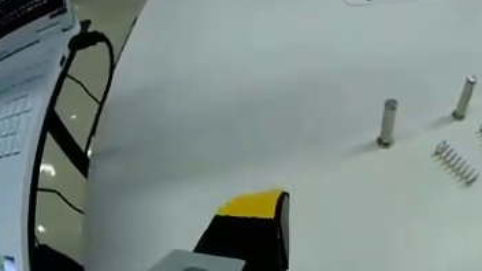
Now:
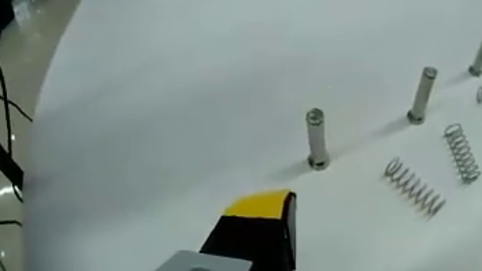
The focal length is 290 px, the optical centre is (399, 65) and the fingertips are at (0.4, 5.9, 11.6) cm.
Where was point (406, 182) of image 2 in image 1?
[450, 159]
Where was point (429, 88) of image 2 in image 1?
[470, 92]
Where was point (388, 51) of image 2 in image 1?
[436, 64]
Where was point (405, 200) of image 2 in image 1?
[449, 173]
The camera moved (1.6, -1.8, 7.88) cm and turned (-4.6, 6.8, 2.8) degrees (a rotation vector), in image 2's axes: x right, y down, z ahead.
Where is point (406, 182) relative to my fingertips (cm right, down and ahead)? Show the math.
In image 1: (450, 159)
Lens distortion: small
Without the rotation = (450, 159) rotated by (4.6, -6.8, -2.8) degrees = (418, 131)
Disparity in y = 131 - 182 = -51 px
Pixels from centre = 131 - 65 = 66 px
Depth = (focal length · move down - pixels from centre · move ahead) / disparity = (290 · (-1.8) - 66 · 7.88) / (-51) = (-522 - 520.08) / (-51) = -1042.08 / (-51) = 20.4 cm
Right of the camera ≈ 0.5 cm
Down from the camera ≈ 8.8 cm
From the fingertips = (right, down, depth) - fingertips = (0.5, 8.8, 20.4) - (0.4, 5.9, 11.6) = (0.1, 2.9, 8.8) cm
Would the fingertips close on that exact spot? no
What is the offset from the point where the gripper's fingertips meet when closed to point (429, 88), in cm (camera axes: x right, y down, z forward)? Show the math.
In image 1: (470, 92)
Lens distortion: small
Without the rotation = (470, 92) rotated by (4.6, -6.8, -2.8) degrees = (435, 66)
Disparity in y = 66 - 88 = -22 px
Pixels from centre = 66 - 65 = 1 px
Depth = (focal length · move down - pixels from centre · move ahead) / disparity = (290 · (-1.8) - 1 · 7.88) / (-22) = (-522 - 7.88) / (-22) = -529.88 / (-22) = 24.1 cm
Right of the camera = (x - centre x) · depth / focal length = (429 - 399) · 24.1 / 290 = 2.5 cm
Down from the camera = (y - centre y) · depth / focal length = (88 - 65) · 24.1 / 290 = 1.9 cm
From the fingertips = (right, down, depth) - fingertips = (2.5, 1.9, 24.1) - (0.4, 5.9, 11.6) = (2.1, -4.0, 12.5) cm
Would the fingertips close on that exact spot? no
